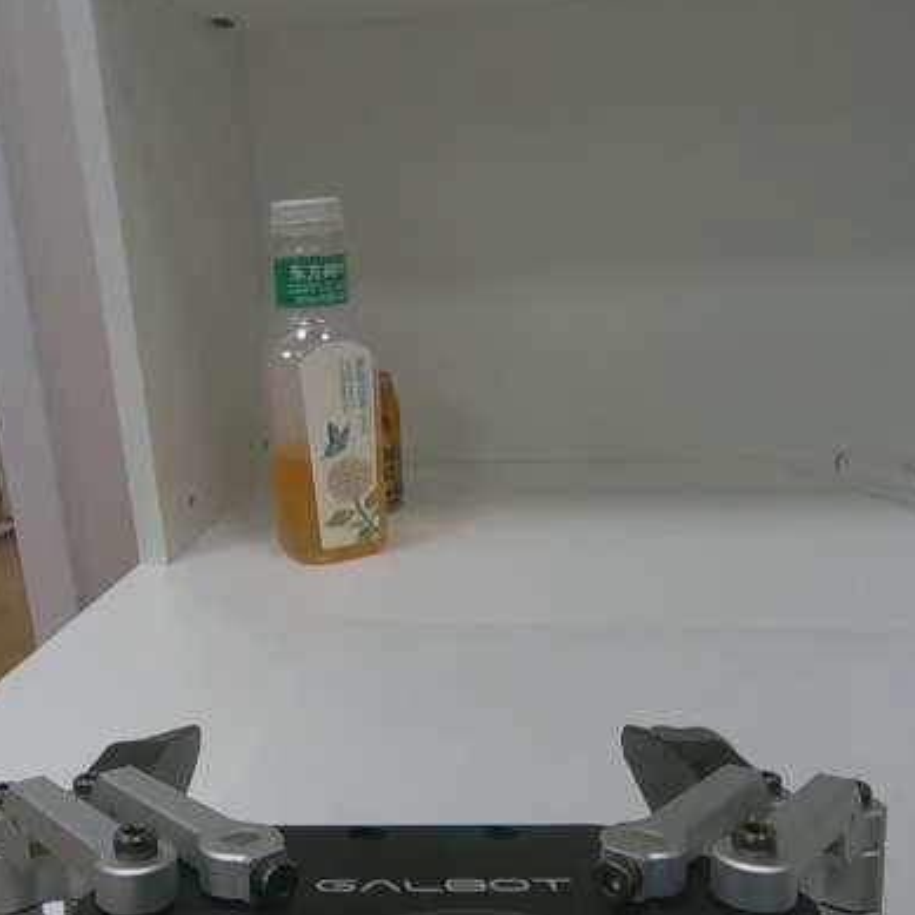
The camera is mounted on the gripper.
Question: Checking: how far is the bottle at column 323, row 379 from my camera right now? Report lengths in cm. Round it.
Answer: 51 cm or so.

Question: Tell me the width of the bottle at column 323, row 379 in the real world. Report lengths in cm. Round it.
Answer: I'd say 6 cm.

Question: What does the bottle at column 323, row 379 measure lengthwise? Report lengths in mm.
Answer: I'd put the bottle at column 323, row 379 at 200 mm.

